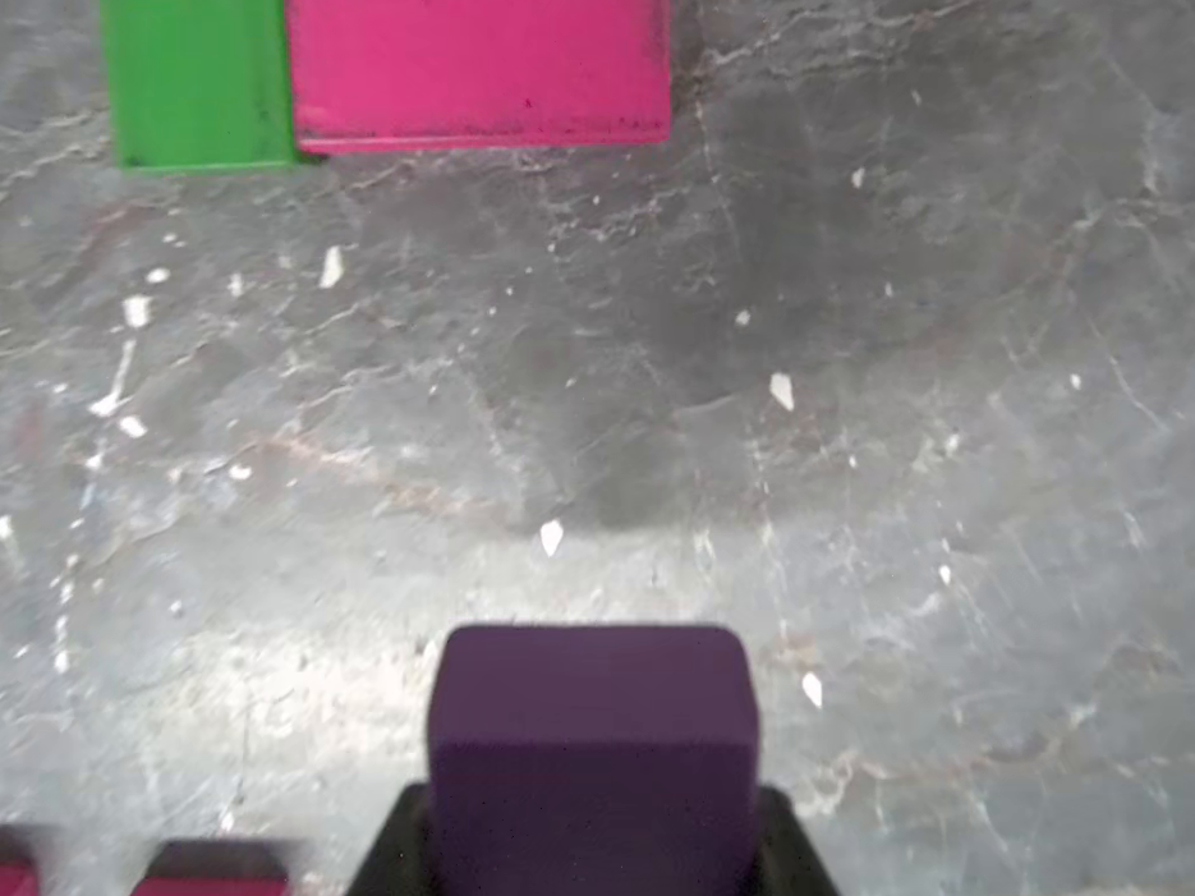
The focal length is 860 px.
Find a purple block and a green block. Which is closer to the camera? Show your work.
Purple block: at (596, 730), depth ≈ 7.7 cm
Green block: at (187, 17), depth ≈ 13.4 cm
Compare the depths: 7.7 < 13.4
Closer: purple block
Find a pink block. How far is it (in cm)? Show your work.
Pixel: (442, 42)
Opposite edges: (288, 51), (668, 39)
Apparent span = √((668 - 288)² + (51 - 39)²) = 380 px
True span ≈ 5.9 cm
Distance from the camera = focal length × true span / apparent span = 860 × 5.9 / 380 = 13.4 cm
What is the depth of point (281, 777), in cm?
17.1
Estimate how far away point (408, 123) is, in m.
0.136
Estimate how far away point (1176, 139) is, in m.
0.152
